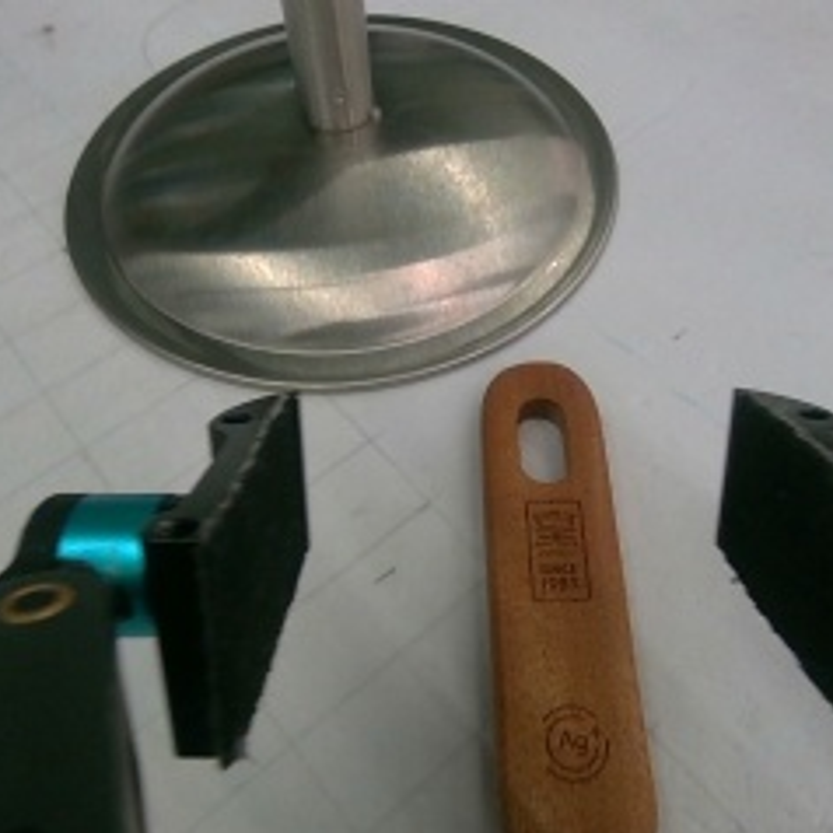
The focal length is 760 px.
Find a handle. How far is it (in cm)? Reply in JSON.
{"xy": [568, 708], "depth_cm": 12.5}
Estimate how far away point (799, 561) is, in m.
0.087
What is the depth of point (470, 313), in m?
0.172
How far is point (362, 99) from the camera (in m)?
0.187
